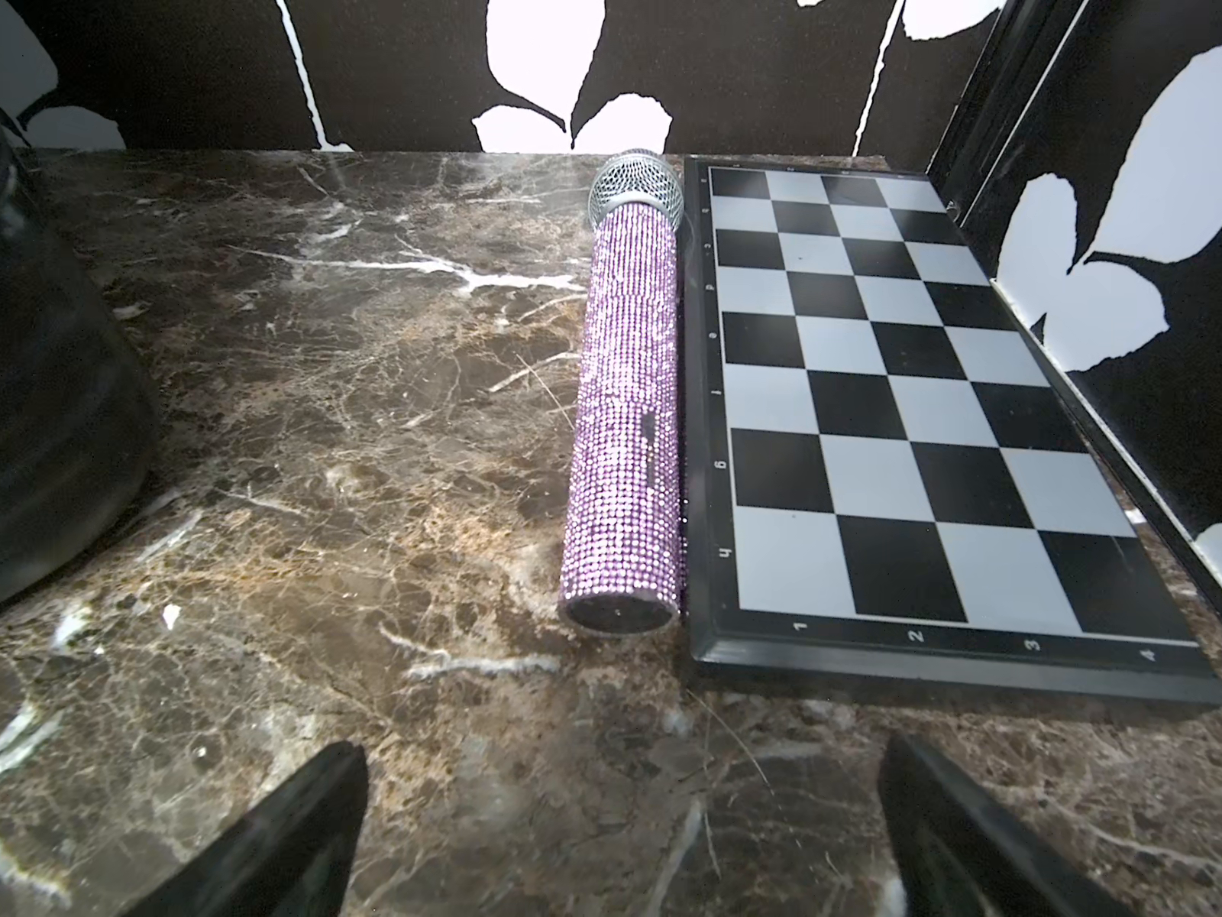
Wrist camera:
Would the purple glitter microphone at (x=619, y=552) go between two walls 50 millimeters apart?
yes
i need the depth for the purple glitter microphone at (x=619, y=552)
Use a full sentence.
Seen from the camera, the purple glitter microphone at (x=619, y=552) lies at a depth of 5.8 inches.
